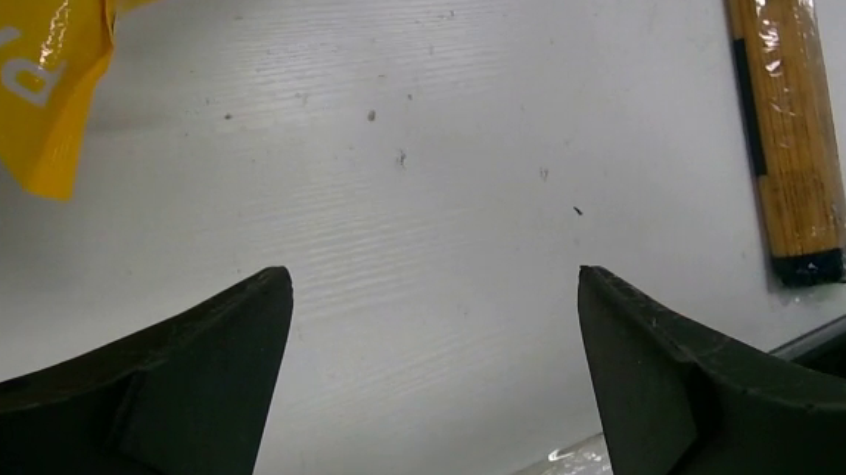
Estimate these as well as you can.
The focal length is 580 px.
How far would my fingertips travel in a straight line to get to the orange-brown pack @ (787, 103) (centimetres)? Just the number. 37.2
